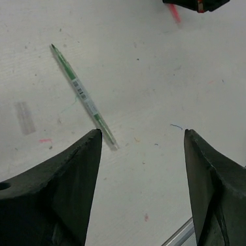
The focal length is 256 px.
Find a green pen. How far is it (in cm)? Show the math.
Location: (81, 95)
Endpoints: (51, 44), (116, 149)
Size in pixels = sqrt((116 - 51)^2 + (149 - 44)^2) = 123 px
Actual size: about 14.7 cm
Distance from the camera = focal length * actual size / size in pixels = 256 * 14.7 / 123 = 30.6 cm
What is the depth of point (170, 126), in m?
0.376
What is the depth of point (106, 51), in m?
0.328
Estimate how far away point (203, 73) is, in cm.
43.0
